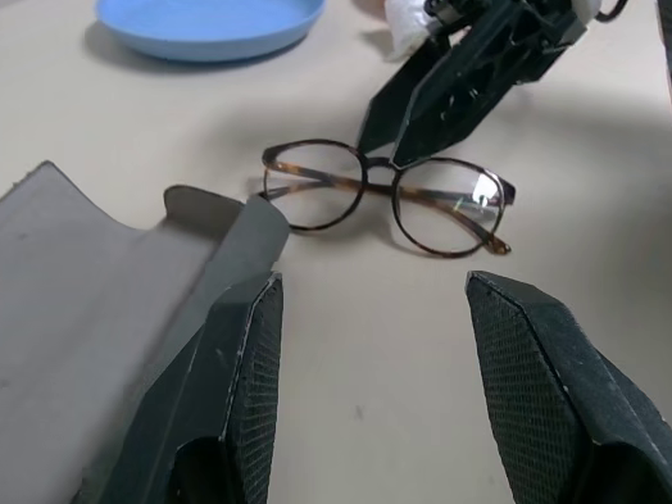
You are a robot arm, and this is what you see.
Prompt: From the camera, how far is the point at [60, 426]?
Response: about 16.5 centimeters

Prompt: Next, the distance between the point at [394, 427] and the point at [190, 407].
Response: about 11.7 centimeters

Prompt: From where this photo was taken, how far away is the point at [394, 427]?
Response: about 16.8 centimeters

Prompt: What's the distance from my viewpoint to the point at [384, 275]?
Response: about 22.1 centimeters

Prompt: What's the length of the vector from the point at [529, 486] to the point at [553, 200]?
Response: about 21.5 centimeters

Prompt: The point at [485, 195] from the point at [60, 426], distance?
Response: about 21.3 centimeters

